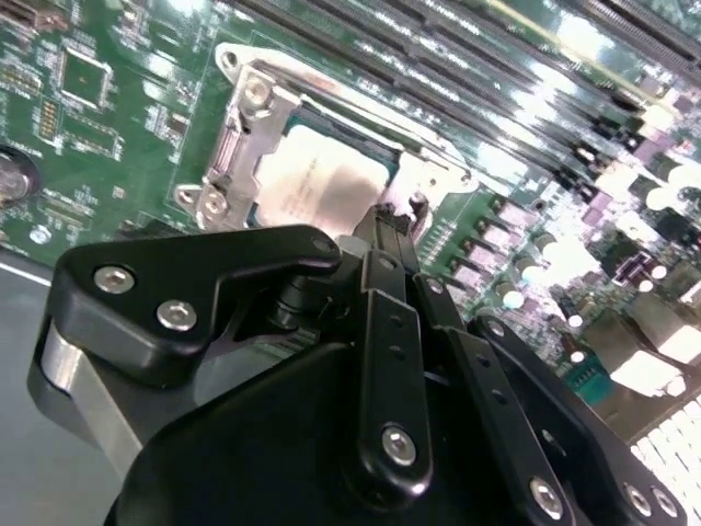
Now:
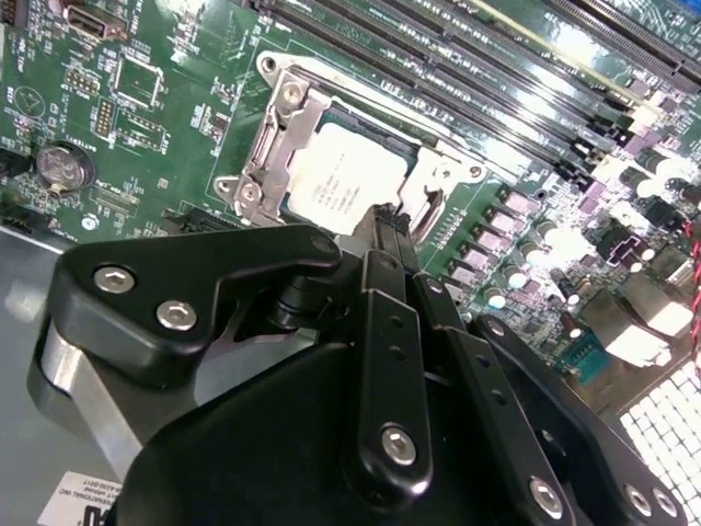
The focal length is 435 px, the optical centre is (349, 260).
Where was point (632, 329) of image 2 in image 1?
[640, 354]
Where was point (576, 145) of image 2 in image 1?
[579, 150]
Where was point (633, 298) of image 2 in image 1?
[641, 319]
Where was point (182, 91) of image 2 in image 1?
[133, 90]
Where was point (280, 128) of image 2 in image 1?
[245, 131]
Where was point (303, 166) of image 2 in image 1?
[272, 173]
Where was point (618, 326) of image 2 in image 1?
[624, 349]
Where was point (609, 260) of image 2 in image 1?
[615, 278]
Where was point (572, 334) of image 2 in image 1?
[573, 357]
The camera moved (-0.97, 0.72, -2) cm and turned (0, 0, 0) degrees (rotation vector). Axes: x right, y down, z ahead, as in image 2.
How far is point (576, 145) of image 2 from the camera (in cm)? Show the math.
Match in image 1: (579, 150)
Lens distortion: small
With the camera's turn undone = (579, 150) rotated by (0, 0, 0) degrees = (579, 150)
Disparity in y = 150 − 145 = 5 px, too small to triangulate
Depth ≈ 17.3 cm
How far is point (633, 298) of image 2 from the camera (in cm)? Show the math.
Match in image 1: (641, 319)
Lens distortion: small
With the camera's turn undone = (641, 319) rotated by (0, 0, 0) degrees = (641, 319)
Disparity in y = 319 − 298 = 21 px
Pixels from centre = 319 − 260 = 59 px
Depth = (focal length × move down − pixels from centre × move ahead) / disparity = (435 × 0.72 − 59 × (-2)) / 21 = (313.2 − (-118)) / 21 = 431.2 / 21 = 20.5 cm
